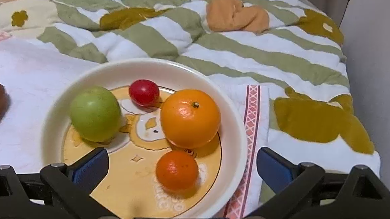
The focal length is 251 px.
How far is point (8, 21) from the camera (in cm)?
66.9
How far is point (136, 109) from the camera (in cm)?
27.4
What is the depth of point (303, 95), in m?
0.56
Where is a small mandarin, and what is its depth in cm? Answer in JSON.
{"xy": [176, 170], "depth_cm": 20.0}
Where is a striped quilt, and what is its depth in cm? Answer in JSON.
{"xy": [144, 20], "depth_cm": 68.5}
